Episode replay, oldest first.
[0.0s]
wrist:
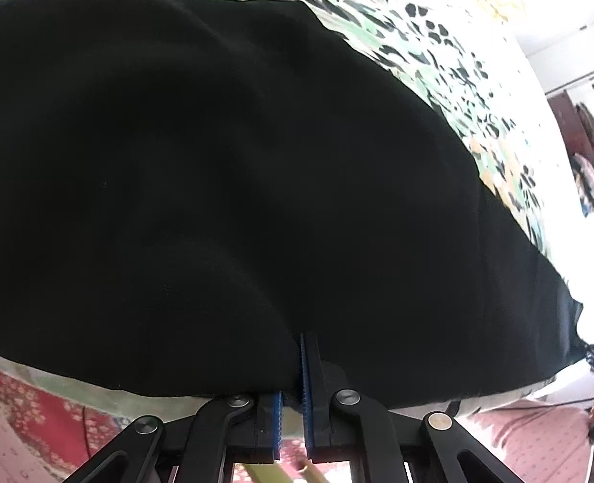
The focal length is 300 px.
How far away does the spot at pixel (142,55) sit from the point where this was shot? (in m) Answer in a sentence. I'd estimate 0.103 m.
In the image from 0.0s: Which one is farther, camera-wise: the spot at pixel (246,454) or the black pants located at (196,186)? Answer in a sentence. The black pants located at (196,186) sit farther back.
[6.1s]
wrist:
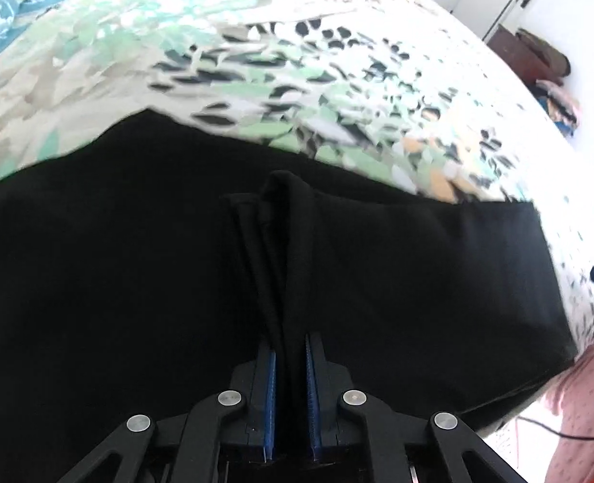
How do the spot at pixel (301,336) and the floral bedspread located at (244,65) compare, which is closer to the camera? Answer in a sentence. The spot at pixel (301,336) sits closer.
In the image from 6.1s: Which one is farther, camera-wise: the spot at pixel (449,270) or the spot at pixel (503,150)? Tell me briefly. Probably the spot at pixel (503,150).
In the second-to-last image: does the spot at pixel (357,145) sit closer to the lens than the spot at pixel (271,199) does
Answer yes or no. No.
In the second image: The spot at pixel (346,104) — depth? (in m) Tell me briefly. 0.302 m.
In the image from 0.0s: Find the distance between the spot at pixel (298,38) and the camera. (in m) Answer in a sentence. I'd estimate 0.156 m.
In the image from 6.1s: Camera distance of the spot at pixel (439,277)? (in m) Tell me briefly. Somewhere near 0.174 m.
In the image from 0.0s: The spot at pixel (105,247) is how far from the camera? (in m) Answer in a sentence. I'd estimate 0.096 m.
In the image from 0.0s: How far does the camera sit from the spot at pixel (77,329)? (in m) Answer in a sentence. I'd estimate 0.082 m.
